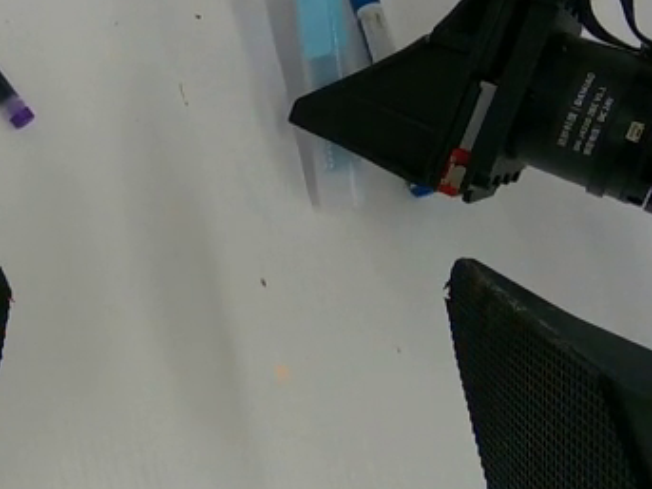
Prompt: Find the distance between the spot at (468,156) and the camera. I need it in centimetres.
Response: 30.8

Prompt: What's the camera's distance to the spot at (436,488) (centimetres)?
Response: 38.2

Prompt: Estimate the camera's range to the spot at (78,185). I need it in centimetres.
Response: 30.8

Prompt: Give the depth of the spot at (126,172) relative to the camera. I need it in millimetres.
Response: 322

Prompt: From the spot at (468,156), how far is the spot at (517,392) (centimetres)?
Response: 20.1

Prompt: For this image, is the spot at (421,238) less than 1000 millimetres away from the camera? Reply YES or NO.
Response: YES.

